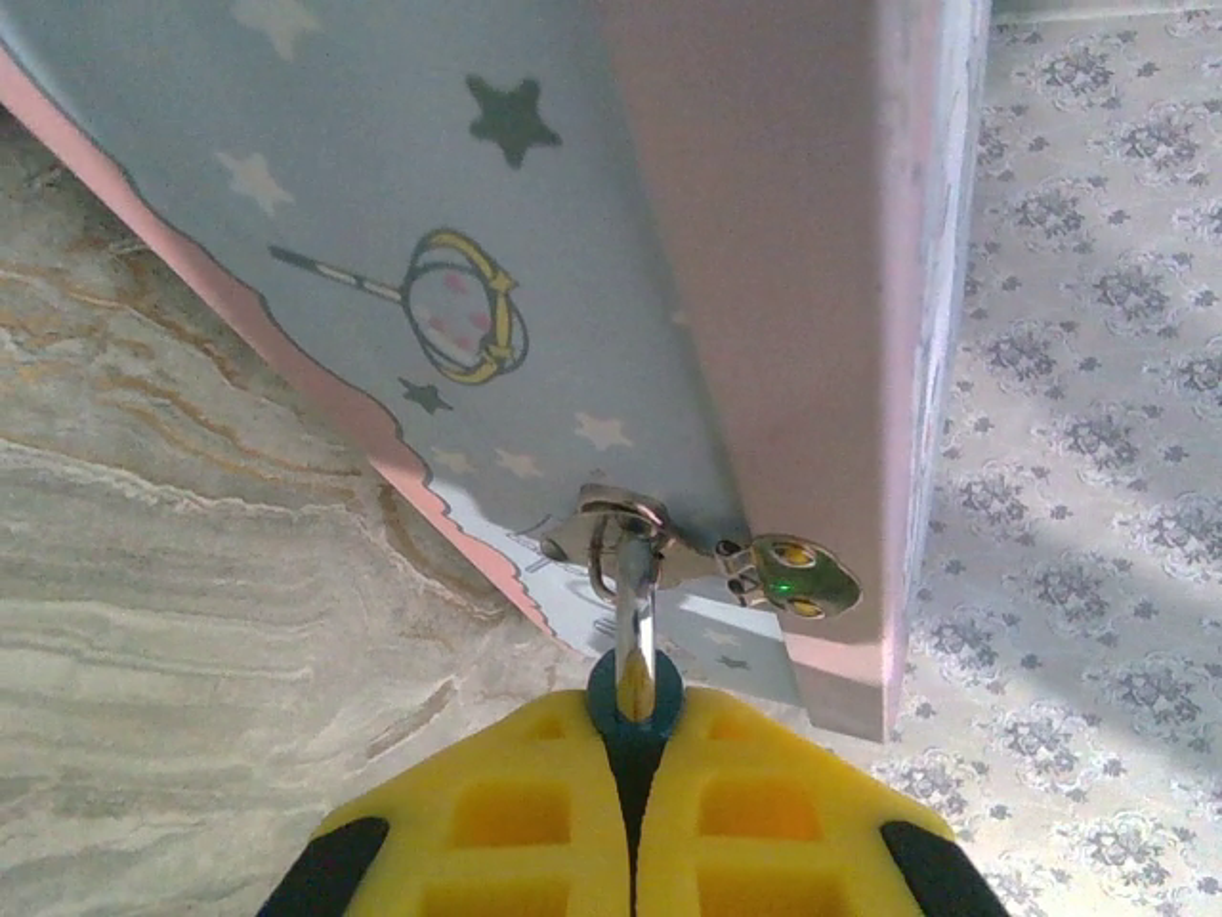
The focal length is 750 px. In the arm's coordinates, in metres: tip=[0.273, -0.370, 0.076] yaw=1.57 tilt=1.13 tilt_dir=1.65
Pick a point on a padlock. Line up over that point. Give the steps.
Padlock: at (632, 692)
Where the gripper would land: (295, 626)
Error right in the image: about -0.007 m (measured in the arm's xy plane; from this camera angle, the point appears right of the landing spot)
Error up in the image: about 0.013 m (measured in the arm's xy plane; from this camera angle, the point appears below the landing spot)
Image right, in the arm's axes = (cos(yaw), sin(yaw)) = (cos(1.57), sin(1.57)) = (0.001, 1.000)
Image up, in the arm's axes = (-sin(yaw), cos(yaw)) = (-1.000, 0.001)
Move = error right * image right + error up * image up = -0.007 * (0.001, 1.000) + 0.013 * (-1.000, 0.001) = (-0.013, -0.007) m
New position = tip + move = (0.273, -0.370) + (-0.013, -0.007) = (0.260, -0.377) m
Distance to move = sqrt((-0.013)^2 + (-0.007)^2) = 0.015 m
Already lined up (within 0.02 m)? 0.015 < 0.02, so yes
